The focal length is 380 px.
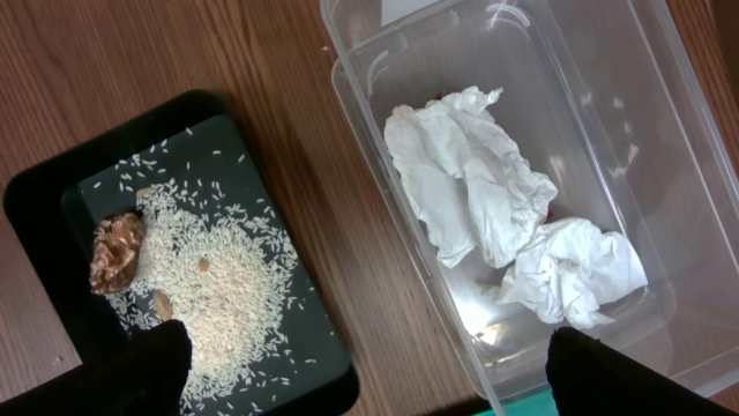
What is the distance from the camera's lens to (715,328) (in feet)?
0.892

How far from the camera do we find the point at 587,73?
0.310 m

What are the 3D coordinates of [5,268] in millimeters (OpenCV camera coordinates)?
(-317, 51, 322)

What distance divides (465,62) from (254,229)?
0.230 meters

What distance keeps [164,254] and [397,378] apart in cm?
22.9

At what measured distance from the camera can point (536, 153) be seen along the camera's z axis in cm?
32.5

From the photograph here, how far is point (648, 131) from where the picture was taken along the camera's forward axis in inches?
11.04

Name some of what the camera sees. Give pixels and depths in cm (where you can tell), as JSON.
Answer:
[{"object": "black tray", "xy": [35, 197], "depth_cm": 29.5}, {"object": "clear tub", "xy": [647, 173]}]

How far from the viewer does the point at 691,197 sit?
0.892 ft

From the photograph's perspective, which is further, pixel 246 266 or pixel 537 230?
pixel 246 266

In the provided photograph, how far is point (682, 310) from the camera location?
31.5 cm

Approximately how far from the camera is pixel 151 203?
318 millimetres

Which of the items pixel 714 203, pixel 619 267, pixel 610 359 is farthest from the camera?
pixel 619 267

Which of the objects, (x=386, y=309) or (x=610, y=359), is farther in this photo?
(x=386, y=309)

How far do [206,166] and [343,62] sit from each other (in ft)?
0.545

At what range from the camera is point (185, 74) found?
0.318 m

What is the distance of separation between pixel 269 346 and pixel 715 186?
35.0cm

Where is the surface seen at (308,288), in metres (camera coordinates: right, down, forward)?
(-0.054, 0.068, 0.322)
